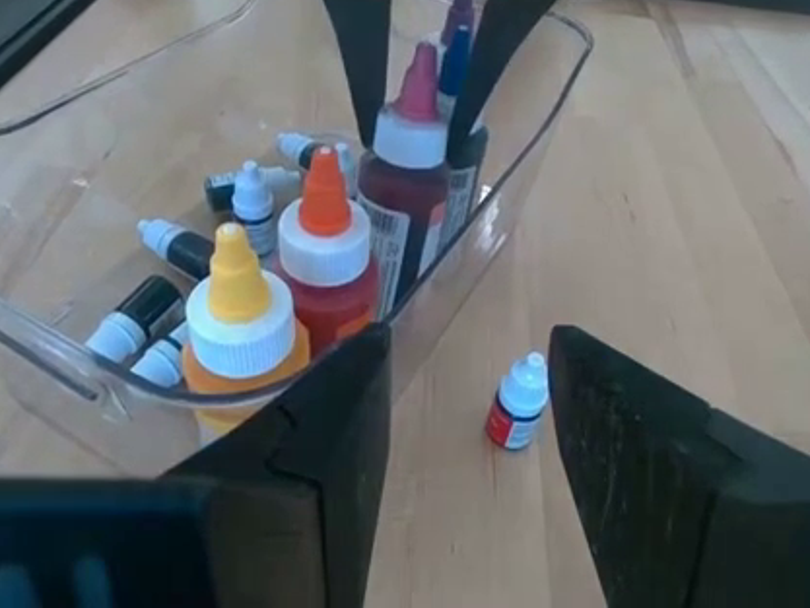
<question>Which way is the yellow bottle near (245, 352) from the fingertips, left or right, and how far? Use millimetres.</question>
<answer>Close to 52 mm left.</answer>
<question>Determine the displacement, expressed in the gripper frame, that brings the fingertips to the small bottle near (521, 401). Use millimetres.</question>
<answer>27 mm right, 73 mm down and 99 mm forward to get there.</answer>
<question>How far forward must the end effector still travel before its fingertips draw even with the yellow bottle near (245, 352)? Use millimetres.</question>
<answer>38 mm forward.</answer>
